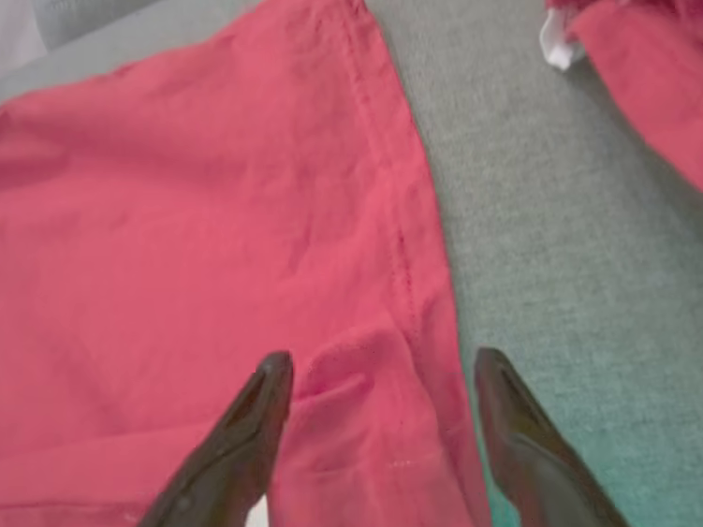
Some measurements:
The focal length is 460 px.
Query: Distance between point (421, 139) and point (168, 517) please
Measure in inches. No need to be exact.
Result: Roughly 5 in.
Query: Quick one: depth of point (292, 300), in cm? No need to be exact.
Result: Maybe 15 cm.
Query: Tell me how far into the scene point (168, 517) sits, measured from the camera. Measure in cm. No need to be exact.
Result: 6 cm.
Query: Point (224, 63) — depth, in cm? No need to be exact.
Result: About 18 cm from the camera.
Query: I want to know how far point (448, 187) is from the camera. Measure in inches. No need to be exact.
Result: The depth is 6 in.
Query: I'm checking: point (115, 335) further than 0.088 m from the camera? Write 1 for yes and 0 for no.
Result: 1
